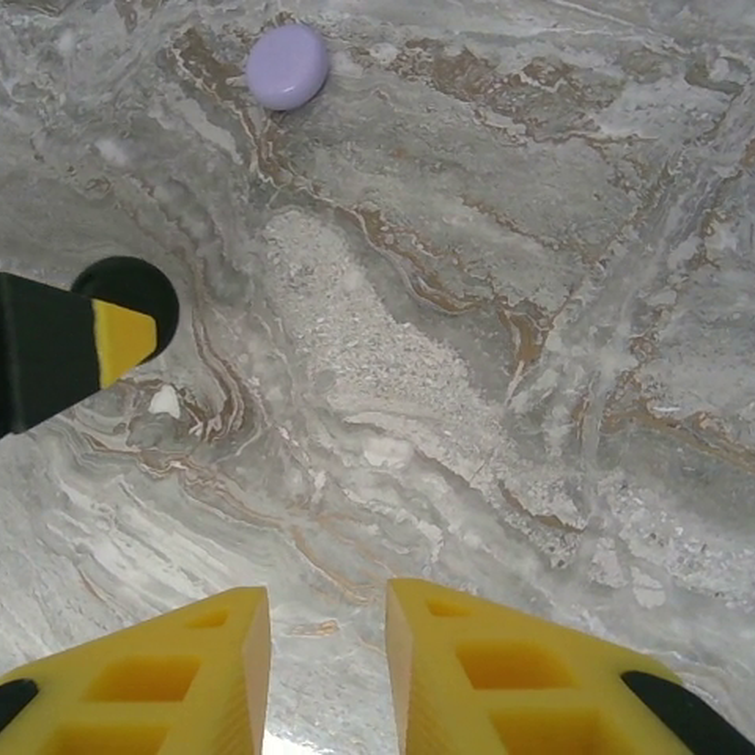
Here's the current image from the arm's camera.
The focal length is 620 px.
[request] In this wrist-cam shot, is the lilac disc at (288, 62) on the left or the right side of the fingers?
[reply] left
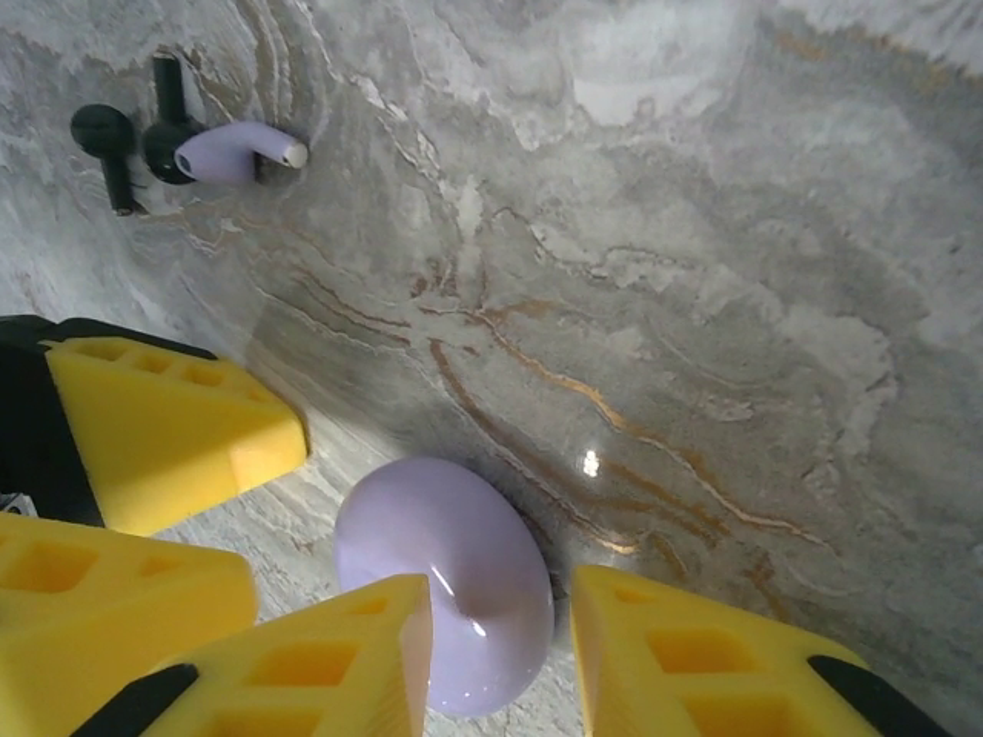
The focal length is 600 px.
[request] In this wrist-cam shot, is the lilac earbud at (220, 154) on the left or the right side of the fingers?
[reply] left
